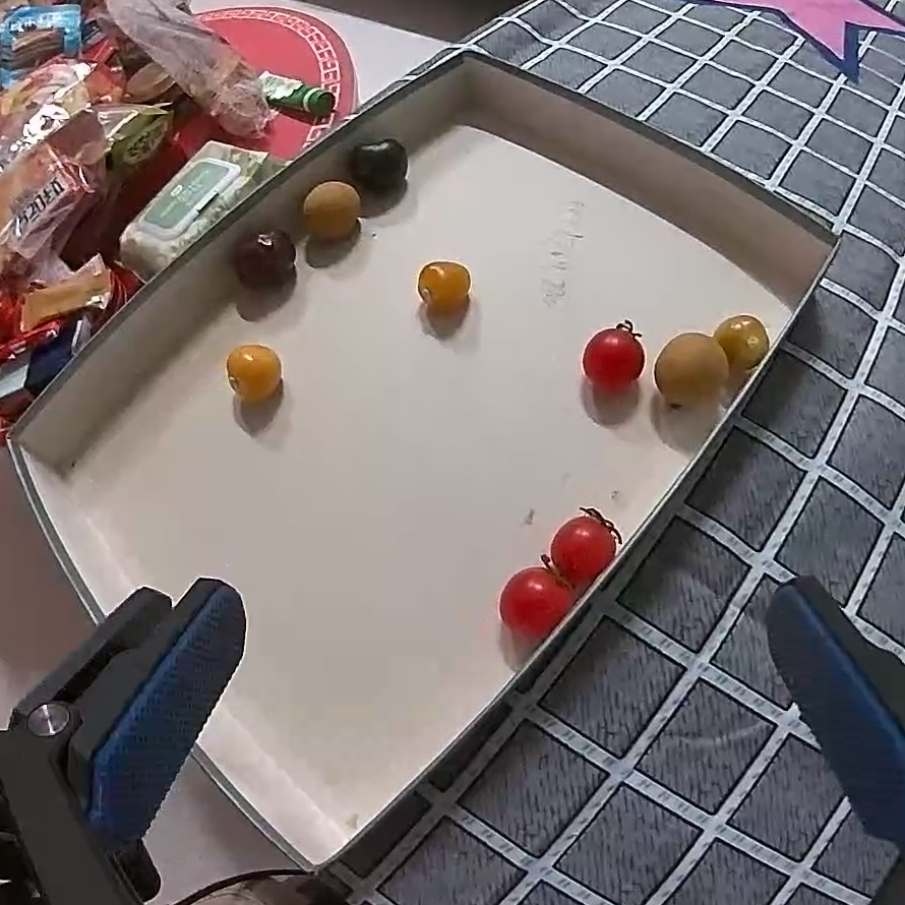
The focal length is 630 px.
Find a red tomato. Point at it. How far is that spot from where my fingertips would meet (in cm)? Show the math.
Where the fingertips would meet: pixel (509, 580), depth ≈ 12.9 cm
Red tomato: pixel (612, 361), depth ≈ 22.0 cm
Ahead = object depth − fingertip depth = 22.0 − 12.9 = 9.1 cm
Right of the fingertips ≈ 3.7 cm
Down from the fingertips ≈ -5.3 cm
Distance = √(ahead² + right² + down²) = √(9.1² + 3.7² + (-5.3)²) = 11.2 cm
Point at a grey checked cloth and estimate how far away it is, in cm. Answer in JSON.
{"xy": [641, 848], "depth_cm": 16.2}
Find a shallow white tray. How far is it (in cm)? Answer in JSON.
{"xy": [415, 463], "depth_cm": 22.2}
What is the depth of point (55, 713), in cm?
6.2
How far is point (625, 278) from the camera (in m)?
0.251
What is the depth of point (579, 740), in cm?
18.0
